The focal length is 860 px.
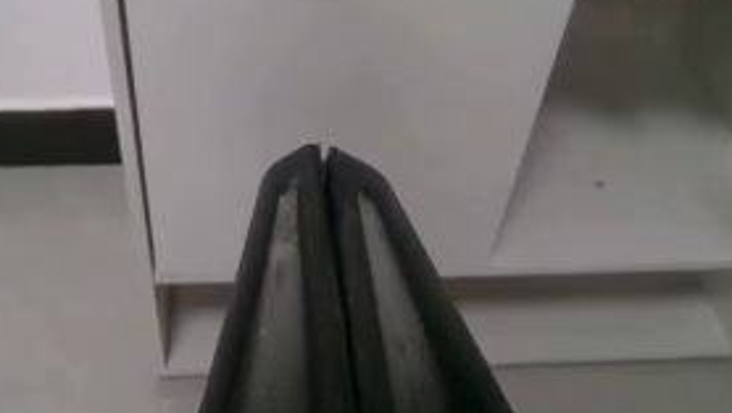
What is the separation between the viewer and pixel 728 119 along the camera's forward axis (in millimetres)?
615

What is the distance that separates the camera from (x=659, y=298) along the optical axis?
25.53 inches

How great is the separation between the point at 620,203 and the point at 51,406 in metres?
0.39

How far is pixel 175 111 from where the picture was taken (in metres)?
0.39

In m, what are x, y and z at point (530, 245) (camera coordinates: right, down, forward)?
(0.095, 0.024, 0.534)

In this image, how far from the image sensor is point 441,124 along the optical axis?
43.0 cm

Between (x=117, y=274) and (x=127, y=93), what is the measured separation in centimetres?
26.9

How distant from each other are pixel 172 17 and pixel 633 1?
16.77 inches

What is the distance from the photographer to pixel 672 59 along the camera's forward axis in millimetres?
649

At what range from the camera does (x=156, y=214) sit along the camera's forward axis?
17.38 inches

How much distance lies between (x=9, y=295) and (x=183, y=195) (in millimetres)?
240

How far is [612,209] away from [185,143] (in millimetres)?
283

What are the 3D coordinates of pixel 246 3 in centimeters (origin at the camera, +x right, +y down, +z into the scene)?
(-5.2, -8.5, 35.9)

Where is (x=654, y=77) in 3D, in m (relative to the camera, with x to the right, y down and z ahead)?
(0.198, -0.091, 0.636)

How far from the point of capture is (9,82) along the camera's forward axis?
622 millimetres

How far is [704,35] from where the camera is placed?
632 mm

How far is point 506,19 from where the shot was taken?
1.279 ft

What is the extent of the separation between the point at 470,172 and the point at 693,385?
0.28 metres
